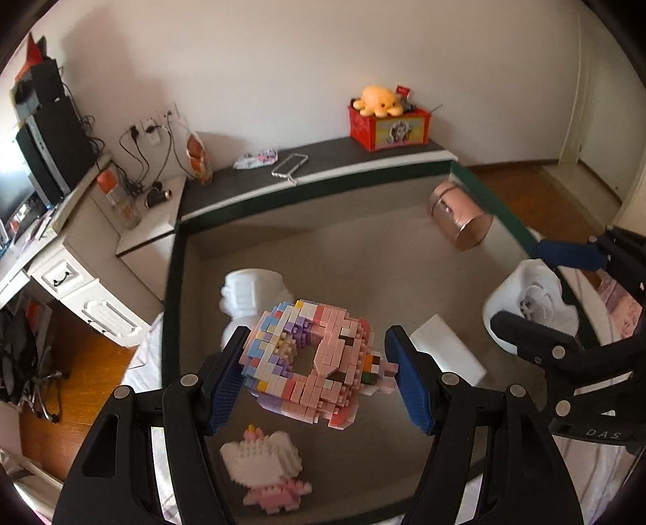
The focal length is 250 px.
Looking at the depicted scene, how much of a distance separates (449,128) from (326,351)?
158.7 centimetres

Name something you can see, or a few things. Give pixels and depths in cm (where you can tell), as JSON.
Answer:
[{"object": "dark-rimmed tray", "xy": [171, 282], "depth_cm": 15.6}, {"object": "copper cylinder", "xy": [460, 222], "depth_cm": 18.5}, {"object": "pastel brick donut", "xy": [311, 358]}, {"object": "flat white block", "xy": [448, 351], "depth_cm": 11.8}]

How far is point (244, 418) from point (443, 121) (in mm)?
1564

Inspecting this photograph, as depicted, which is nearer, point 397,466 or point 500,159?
point 397,466

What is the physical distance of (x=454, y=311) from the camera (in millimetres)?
172

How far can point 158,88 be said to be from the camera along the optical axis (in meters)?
0.64

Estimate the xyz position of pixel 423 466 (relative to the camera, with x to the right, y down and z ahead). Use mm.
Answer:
(67, 126, 107)

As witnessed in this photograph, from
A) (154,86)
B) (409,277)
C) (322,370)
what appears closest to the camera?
(322,370)

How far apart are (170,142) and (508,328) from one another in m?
1.16

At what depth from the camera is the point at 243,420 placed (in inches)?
5.40

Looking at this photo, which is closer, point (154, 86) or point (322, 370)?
point (322, 370)

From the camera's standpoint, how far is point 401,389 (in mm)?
87

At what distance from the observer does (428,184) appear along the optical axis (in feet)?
0.75

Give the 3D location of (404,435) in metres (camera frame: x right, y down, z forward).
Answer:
(0.056, 0.107, 0.123)

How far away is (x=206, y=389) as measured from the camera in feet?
0.23

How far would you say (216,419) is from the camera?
64 millimetres

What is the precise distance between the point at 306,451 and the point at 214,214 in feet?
0.63

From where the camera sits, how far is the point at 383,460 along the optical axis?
11.5cm
